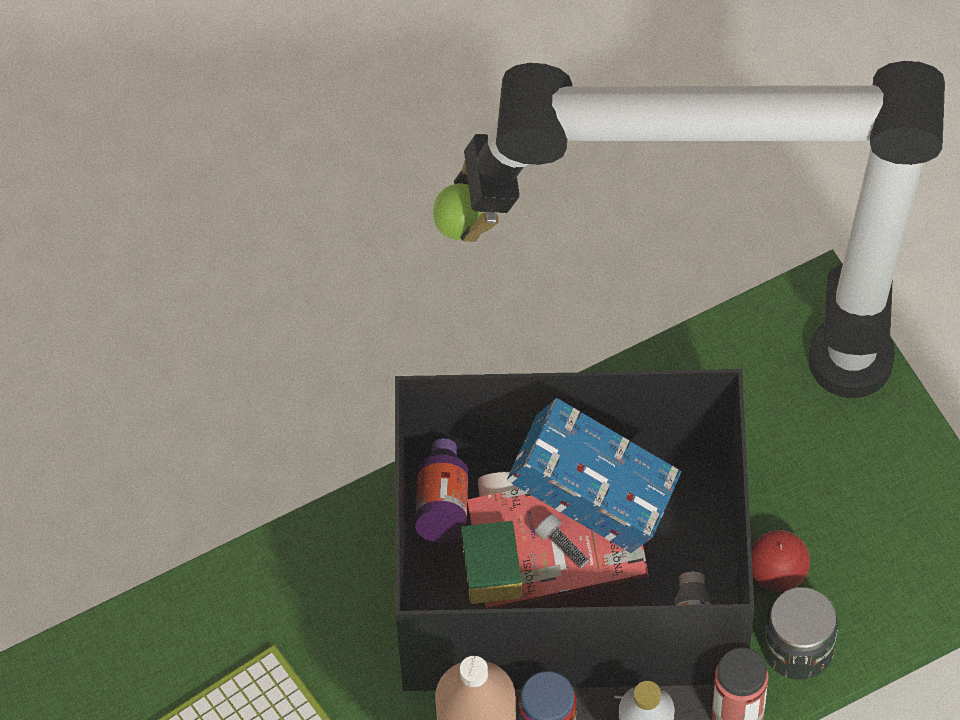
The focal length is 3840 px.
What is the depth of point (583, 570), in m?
4.43
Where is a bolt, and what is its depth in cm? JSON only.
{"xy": [560, 539], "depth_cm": 442.4}
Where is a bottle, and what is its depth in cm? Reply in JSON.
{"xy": [441, 493], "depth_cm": 445.0}
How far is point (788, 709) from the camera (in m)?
4.46
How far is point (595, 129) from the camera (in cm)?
419.4
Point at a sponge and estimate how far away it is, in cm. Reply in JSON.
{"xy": [491, 562], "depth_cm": 439.2}
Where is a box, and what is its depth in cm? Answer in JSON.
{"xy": [594, 476], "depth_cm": 436.3}
